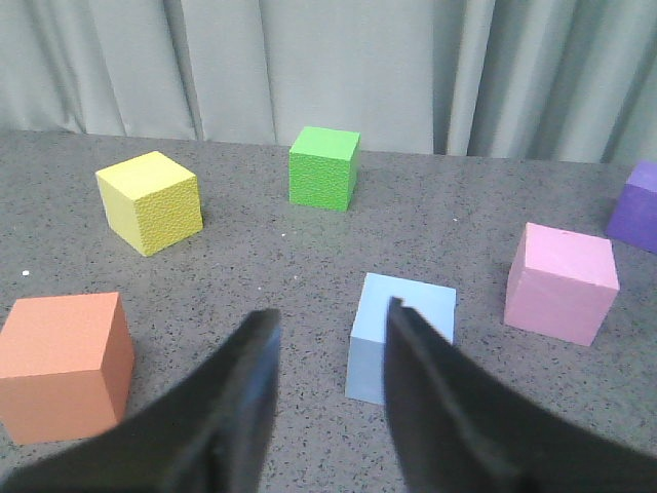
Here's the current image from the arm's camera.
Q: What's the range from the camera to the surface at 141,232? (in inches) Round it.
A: Roughly 17 inches.
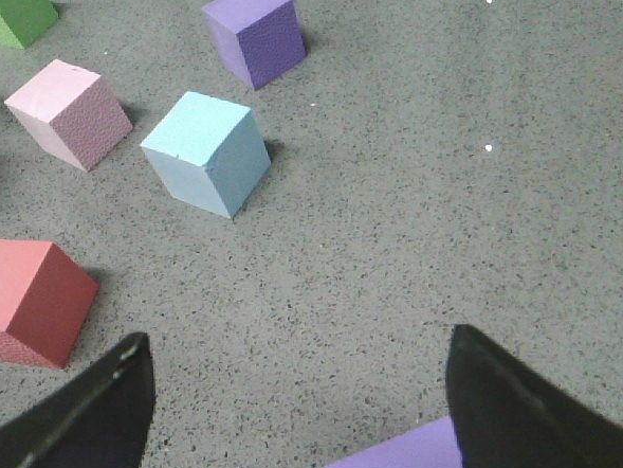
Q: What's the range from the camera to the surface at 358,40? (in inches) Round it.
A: Roughly 19 inches.
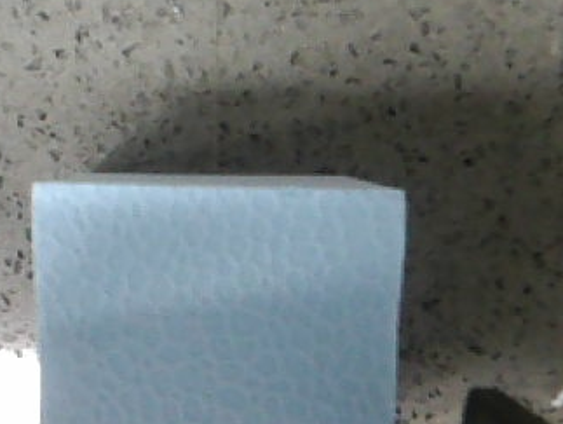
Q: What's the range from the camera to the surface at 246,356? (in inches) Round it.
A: Roughly 5 inches.
